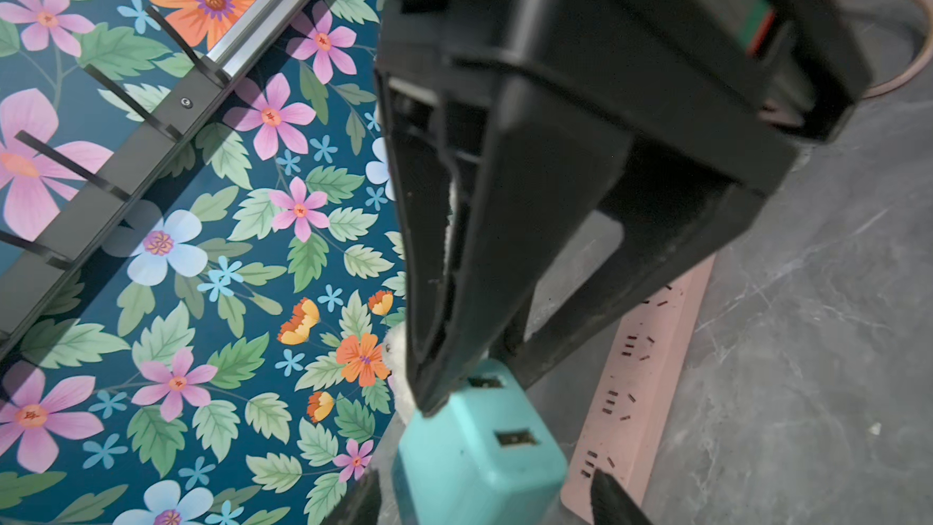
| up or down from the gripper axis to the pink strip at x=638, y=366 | down |
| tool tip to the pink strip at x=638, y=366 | 19.2 cm |
